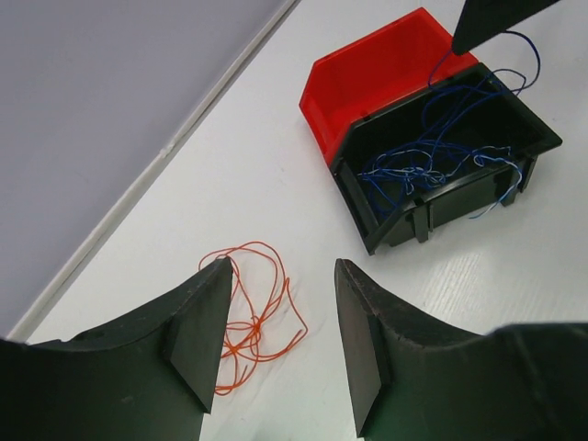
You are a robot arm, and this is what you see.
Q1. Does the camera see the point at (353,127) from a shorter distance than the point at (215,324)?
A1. No

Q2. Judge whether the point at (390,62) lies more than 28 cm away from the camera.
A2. Yes

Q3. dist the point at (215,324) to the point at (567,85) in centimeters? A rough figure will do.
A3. About 47 cm

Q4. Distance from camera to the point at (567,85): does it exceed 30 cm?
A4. Yes

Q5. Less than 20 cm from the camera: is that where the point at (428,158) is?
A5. No

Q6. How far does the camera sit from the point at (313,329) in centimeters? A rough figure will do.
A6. About 36 cm

